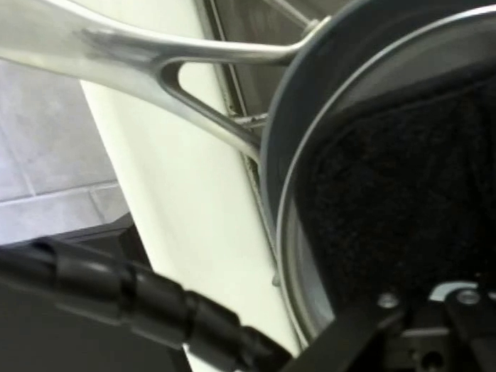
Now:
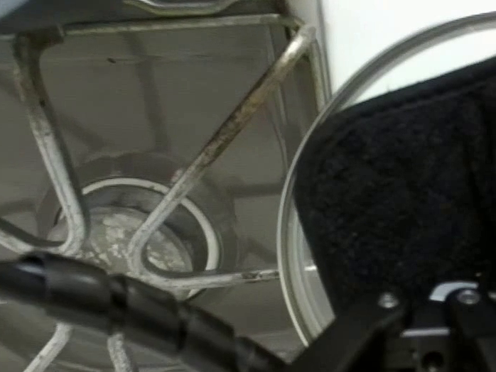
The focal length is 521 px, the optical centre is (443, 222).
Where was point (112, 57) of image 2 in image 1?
hidden
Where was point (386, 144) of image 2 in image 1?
moved
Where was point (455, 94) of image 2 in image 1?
moved
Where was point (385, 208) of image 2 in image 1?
moved
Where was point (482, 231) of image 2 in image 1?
moved
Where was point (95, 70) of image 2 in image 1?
hidden
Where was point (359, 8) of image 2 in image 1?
out of view
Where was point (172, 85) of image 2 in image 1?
hidden
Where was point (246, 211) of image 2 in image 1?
out of view
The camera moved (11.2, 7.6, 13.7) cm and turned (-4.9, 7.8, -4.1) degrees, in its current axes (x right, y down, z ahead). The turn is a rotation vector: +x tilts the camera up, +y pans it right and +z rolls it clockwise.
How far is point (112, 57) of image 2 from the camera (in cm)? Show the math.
Match in image 1: hidden, so can't triangulate
Depth ≈ 23.7 cm
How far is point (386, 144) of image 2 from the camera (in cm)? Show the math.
Match in image 1: it moved, so can't triangulate
Depth ≈ 15.6 cm
